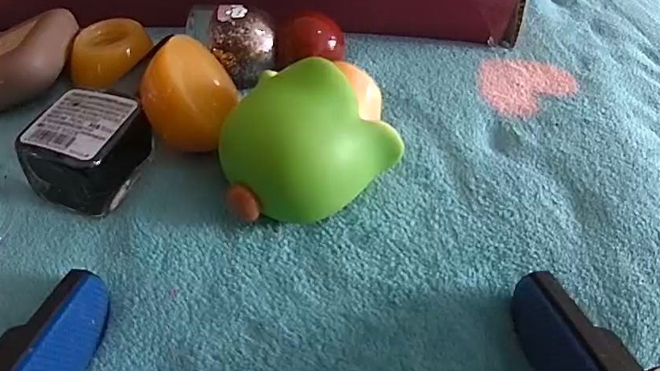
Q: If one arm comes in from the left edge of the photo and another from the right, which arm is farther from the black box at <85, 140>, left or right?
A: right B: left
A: A
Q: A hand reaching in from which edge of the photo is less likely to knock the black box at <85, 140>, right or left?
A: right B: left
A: A
